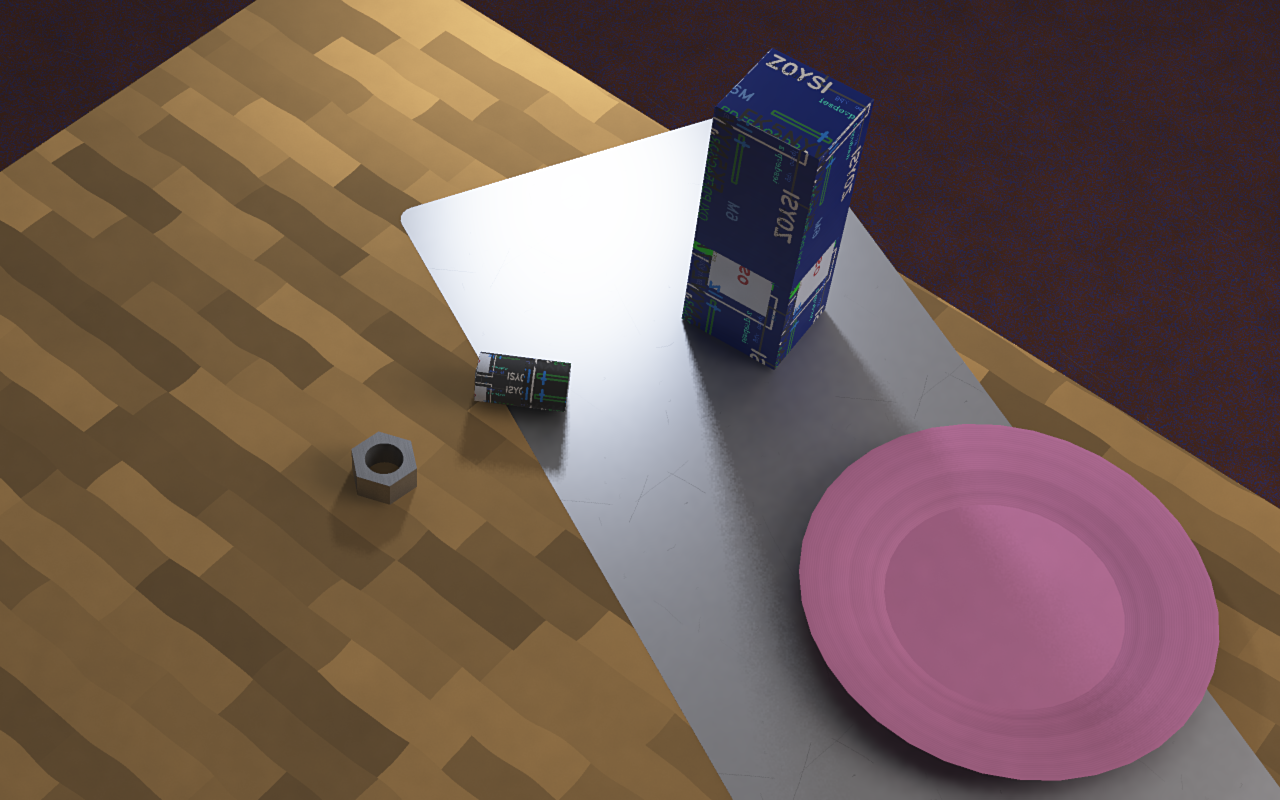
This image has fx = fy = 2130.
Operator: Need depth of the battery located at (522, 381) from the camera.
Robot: 140 cm from the camera.
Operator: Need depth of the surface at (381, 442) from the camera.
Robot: 137 cm from the camera.
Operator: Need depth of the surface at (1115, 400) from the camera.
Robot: 263 cm from the camera.
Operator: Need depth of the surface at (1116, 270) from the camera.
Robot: 277 cm from the camera.
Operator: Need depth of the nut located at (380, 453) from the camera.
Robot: 138 cm from the camera.
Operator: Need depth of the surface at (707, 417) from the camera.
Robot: 143 cm from the camera.
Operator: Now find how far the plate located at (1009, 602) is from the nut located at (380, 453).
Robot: Best guess: 41 cm.
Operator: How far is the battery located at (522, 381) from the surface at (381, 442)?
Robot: About 10 cm apart.
